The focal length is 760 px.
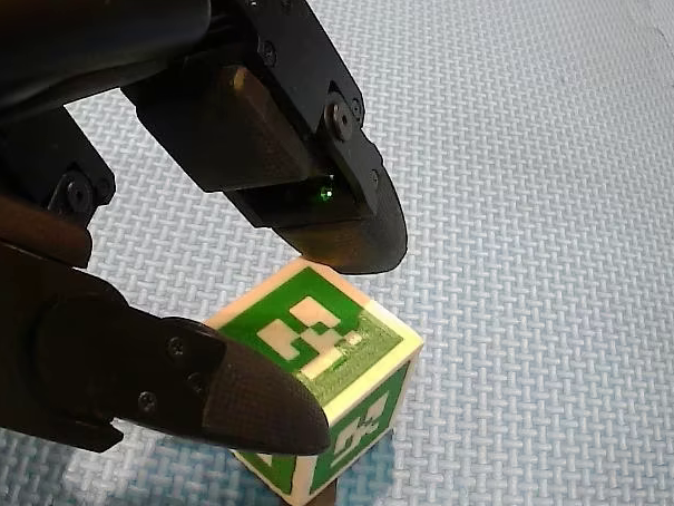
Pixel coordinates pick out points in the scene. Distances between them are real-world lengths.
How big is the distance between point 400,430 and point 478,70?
162mm

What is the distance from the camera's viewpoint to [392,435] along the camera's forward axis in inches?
6.85

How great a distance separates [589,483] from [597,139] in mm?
142

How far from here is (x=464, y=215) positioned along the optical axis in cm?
22.5

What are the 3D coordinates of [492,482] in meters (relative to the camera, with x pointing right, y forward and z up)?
(0.038, 0.169, -0.054)

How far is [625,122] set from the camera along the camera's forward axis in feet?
0.913

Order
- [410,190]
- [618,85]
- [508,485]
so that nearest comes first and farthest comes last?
[508,485] → [410,190] → [618,85]

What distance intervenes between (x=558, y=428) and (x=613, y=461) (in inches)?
0.74

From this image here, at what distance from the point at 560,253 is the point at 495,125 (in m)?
0.061

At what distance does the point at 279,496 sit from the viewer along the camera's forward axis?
0.159m

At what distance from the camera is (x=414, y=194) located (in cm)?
22.9

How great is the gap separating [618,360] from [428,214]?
0.073 metres

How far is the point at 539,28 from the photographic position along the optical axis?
32.3 cm

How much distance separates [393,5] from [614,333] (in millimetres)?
181

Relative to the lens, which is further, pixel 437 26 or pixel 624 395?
pixel 437 26

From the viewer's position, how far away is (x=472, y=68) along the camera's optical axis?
28.4cm

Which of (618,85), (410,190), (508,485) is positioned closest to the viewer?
(508,485)

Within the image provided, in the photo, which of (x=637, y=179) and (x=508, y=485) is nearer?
(x=508, y=485)

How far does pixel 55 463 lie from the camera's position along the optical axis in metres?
0.156

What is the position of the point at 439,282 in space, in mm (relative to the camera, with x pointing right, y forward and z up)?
(28, 206, -8)

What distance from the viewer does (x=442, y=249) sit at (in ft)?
0.704

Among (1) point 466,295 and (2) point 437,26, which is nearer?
(1) point 466,295

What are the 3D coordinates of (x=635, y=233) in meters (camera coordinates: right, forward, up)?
(0.101, 0.232, 0.008)
